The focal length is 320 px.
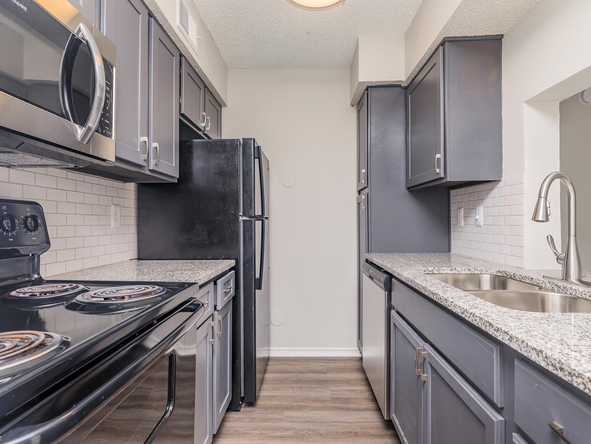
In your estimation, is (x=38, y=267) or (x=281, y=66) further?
(x=281, y=66)

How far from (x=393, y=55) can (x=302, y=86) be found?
0.87 meters

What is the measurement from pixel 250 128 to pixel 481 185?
1.95 metres

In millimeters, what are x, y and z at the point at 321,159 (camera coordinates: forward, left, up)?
(2914, -243, 562)

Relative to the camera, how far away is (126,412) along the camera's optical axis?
2.47 feet

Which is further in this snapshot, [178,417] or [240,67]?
[240,67]

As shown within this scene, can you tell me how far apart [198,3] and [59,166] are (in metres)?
1.44

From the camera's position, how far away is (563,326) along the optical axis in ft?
2.36

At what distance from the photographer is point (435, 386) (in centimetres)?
117

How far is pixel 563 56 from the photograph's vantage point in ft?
4.43

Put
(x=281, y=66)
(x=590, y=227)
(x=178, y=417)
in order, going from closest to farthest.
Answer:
1. (x=178, y=417)
2. (x=590, y=227)
3. (x=281, y=66)

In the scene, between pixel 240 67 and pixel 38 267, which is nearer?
pixel 38 267

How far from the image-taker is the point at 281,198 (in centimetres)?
292

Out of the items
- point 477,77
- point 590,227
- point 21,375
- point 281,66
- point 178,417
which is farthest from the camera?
point 281,66

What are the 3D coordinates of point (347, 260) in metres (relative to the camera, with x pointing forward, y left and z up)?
(2.90, -0.47, -0.35)

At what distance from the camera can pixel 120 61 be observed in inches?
54.0

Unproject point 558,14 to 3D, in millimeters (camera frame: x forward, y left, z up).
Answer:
(1376, -1163, 917)

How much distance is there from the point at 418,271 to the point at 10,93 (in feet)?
5.30

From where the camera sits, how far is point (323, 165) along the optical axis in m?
2.91

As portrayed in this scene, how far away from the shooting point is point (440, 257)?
2112mm

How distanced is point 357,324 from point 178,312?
2103mm

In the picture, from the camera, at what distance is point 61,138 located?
95 cm

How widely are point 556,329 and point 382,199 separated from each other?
1.81 m
